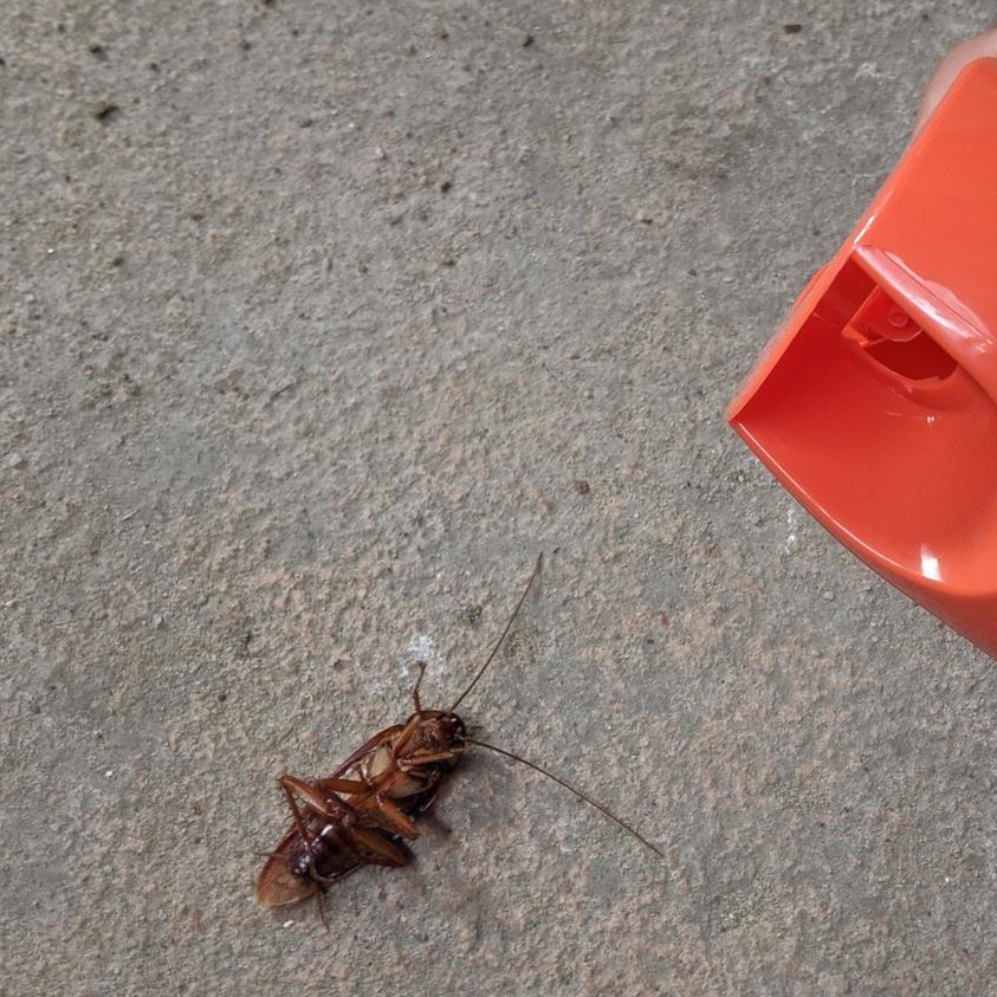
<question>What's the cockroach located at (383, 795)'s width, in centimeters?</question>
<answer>1.8cm</answer>
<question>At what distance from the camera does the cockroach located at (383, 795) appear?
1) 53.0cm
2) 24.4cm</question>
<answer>2) 24.4cm</answer>
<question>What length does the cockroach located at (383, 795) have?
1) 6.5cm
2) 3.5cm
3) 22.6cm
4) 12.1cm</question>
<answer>1) 6.5cm</answer>
